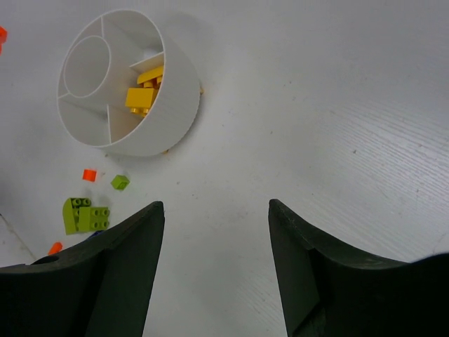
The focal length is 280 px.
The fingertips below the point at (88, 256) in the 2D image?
No.

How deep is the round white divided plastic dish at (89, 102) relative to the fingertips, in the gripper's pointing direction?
145 mm.

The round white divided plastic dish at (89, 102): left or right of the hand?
Left.

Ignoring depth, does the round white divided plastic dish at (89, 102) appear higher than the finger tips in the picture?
Yes.

